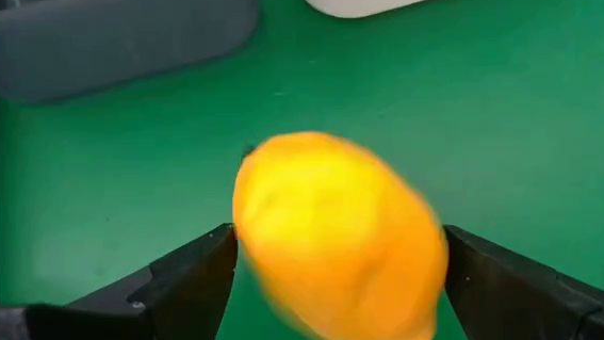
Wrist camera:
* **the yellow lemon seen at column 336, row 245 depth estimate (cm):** 8.5
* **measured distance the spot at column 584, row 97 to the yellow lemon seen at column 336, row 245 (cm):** 13.3
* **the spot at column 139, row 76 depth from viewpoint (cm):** 15.4
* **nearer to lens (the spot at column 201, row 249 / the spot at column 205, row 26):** spot at column 201, row 249
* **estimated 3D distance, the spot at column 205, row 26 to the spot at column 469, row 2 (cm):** 11.8
